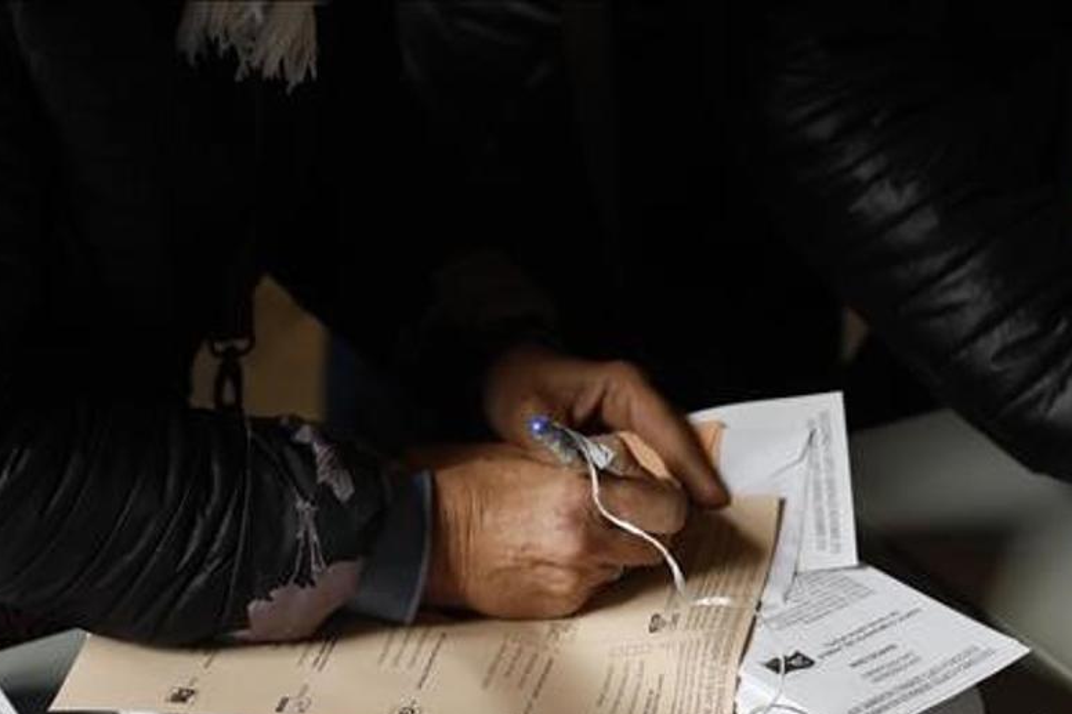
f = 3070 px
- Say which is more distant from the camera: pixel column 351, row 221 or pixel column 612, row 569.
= pixel column 351, row 221
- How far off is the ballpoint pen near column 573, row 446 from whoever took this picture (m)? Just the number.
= 1.36
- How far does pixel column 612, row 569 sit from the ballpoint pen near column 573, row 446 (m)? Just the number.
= 0.06
